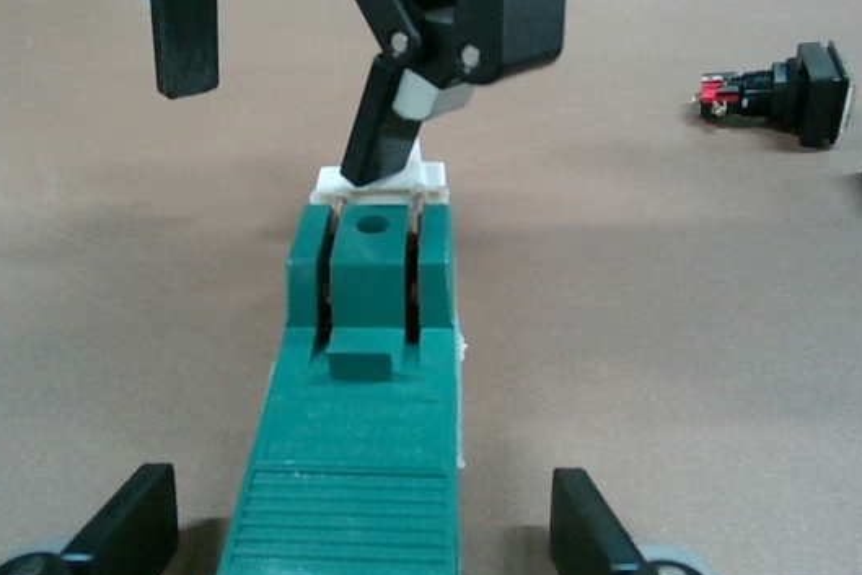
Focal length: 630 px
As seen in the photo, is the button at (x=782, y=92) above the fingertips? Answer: Yes.
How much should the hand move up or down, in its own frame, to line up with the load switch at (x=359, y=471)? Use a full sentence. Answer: In the wrist camera image, the vertical offset of the load switch at (x=359, y=471) from the gripper's pointing line is 2.5 centimeters up.
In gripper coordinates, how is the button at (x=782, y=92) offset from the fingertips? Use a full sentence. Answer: To touch the button at (x=782, y=92), the robot must shift its gripper 18.9 centimeters right, 13.2 centimeters up and 14.5 centimeters forward.
